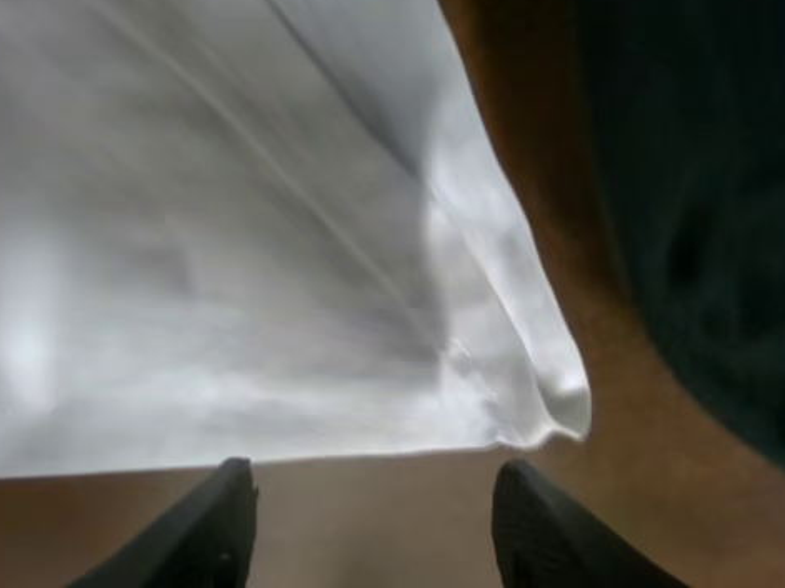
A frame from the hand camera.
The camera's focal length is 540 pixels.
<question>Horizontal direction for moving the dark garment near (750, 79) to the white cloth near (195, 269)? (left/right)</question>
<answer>left</answer>
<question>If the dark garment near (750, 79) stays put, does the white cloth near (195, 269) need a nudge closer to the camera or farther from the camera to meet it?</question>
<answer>closer</answer>
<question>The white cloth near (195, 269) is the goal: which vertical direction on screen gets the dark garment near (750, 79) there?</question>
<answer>down</answer>
